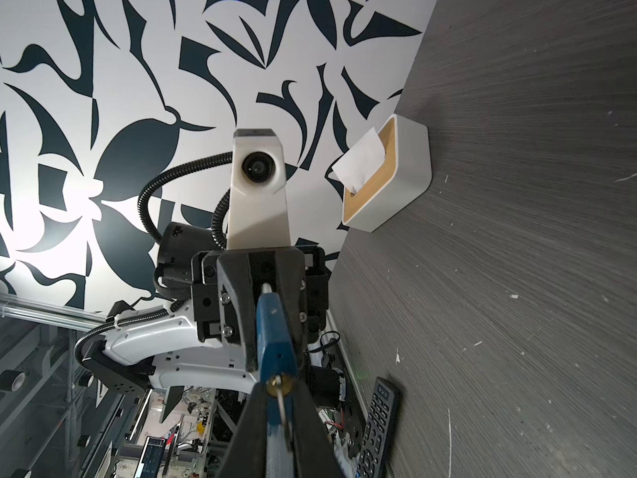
Is the spot at <153, 54> more remote from the camera than the spot at <86, 250>? (yes/no)
No.

Is the spot at <131, 373> nearer to the point the photo was taken from than the spot at <163, 238>? (yes/no)
No.

Depth reading at the spot at <256, 408>? A rough figure will do. Tell me briefly.
Estimated at 3 inches.

How much further from the lens than the spot at <413, 439> is the spot at <422, 240>? A rough figure will do. Tell me briefly.
By about 3 inches.

how far is it the spot at <413, 439> to the spot at <422, 240>
A rough figure will do. Tell me briefly.
About 9 inches apart.

Can you estimate how far the spot at <86, 250> is from the spot at <256, 408>? A rough figure will do. Tell me briefly.
I'd say 31 inches.

